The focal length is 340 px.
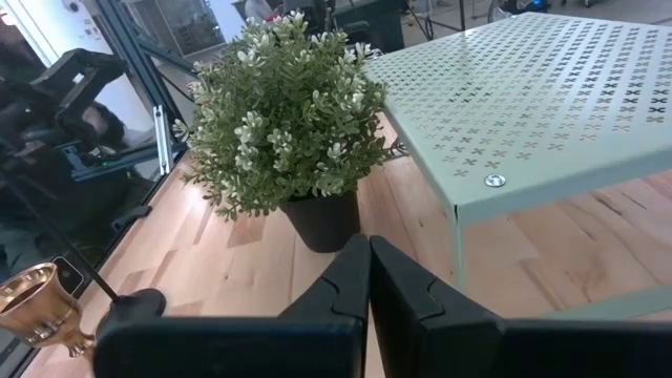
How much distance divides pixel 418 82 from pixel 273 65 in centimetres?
13.1

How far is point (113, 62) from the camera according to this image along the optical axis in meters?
0.68

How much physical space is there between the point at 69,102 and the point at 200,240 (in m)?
0.51

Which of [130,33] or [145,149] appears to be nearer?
[130,33]

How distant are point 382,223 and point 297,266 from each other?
4.06 inches

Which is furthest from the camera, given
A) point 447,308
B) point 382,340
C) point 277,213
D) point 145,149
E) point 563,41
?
point 145,149

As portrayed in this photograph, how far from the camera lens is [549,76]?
237 millimetres

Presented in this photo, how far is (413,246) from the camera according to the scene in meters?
0.34

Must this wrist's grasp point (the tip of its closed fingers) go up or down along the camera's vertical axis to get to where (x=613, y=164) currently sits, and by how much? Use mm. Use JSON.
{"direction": "up", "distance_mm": 30}

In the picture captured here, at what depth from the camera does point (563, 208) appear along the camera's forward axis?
32.2 cm

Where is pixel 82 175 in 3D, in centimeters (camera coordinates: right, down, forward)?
(-59.5, -3.5, 78.8)

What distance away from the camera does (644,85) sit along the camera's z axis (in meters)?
0.19

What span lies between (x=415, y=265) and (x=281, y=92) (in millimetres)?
200

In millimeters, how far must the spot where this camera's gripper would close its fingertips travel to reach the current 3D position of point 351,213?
234

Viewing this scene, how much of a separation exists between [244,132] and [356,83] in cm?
8.9

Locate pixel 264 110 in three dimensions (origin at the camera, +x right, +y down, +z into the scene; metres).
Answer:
(-0.054, -0.059, 0.251)

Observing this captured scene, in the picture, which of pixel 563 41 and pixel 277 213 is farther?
pixel 277 213

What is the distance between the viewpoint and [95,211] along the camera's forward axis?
61.3cm

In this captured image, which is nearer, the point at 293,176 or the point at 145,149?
the point at 293,176

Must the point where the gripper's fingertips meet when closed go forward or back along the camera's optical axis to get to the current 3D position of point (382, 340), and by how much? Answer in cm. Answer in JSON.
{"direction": "back", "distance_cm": 2.6}

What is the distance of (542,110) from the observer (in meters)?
0.20

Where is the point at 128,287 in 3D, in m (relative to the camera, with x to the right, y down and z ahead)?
(-0.247, 0.114, 0.401)

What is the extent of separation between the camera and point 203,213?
1.649 feet

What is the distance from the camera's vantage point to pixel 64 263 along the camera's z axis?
15.86 inches

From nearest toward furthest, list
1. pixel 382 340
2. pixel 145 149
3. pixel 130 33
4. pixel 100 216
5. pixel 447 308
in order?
pixel 447 308
pixel 382 340
pixel 100 216
pixel 130 33
pixel 145 149

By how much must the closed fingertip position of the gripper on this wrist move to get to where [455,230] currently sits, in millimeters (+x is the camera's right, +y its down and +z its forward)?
(44, 0, 49)

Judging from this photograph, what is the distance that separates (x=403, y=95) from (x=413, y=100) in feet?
0.06
